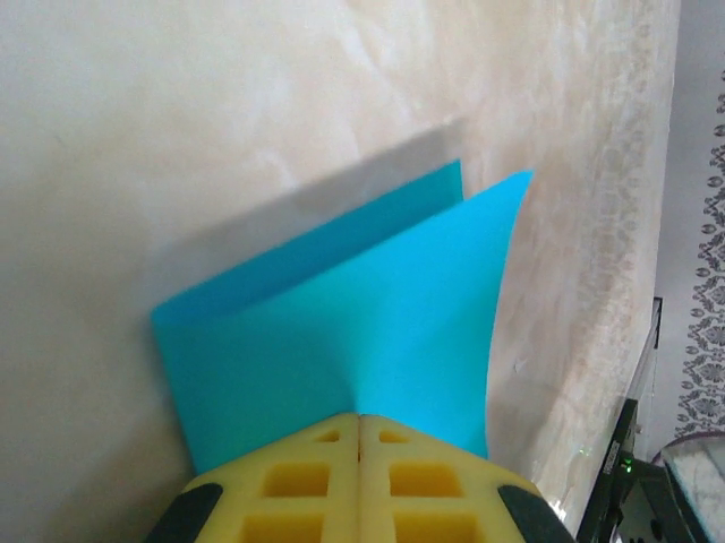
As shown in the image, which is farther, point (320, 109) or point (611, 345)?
point (611, 345)

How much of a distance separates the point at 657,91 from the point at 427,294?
40.5 centimetres

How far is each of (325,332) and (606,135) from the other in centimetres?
24.8

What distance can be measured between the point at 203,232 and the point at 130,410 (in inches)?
1.07

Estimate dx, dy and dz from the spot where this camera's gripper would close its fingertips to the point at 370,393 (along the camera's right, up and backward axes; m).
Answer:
(0.003, 0.008, -0.005)

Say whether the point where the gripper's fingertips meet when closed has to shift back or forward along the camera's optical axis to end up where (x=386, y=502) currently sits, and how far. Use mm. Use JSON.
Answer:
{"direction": "back", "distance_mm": 33}

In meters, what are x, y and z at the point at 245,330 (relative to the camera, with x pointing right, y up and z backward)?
(-0.018, -0.009, -0.074)

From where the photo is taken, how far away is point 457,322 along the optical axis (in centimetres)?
12.1

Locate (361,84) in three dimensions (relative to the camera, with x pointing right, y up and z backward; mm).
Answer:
(1, 39, -90)

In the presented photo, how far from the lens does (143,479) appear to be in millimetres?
64

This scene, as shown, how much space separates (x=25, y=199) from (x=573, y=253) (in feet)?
0.775

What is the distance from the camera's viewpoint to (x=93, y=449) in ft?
0.192

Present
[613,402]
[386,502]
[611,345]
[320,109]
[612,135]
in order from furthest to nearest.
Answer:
[613,402] > [611,345] > [612,135] > [320,109] > [386,502]

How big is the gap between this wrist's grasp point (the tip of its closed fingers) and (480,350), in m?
0.054

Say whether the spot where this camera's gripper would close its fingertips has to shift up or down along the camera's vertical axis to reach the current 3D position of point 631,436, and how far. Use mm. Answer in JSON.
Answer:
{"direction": "down", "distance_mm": 131}

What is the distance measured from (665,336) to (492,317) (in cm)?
64.1

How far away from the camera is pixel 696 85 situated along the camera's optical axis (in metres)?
0.504

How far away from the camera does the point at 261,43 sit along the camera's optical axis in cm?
7.1

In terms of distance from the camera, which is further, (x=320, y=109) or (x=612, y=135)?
(x=612, y=135)

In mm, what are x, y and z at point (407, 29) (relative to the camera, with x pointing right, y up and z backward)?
(12, 55, -100)

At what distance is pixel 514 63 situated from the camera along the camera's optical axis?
147 mm

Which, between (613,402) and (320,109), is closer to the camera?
(320,109)

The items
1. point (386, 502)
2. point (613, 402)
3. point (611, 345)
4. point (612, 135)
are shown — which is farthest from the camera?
point (613, 402)

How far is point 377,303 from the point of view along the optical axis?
9.7cm

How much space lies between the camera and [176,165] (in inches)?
2.47

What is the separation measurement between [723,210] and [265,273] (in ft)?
2.140

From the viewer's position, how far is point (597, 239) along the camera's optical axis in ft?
0.884
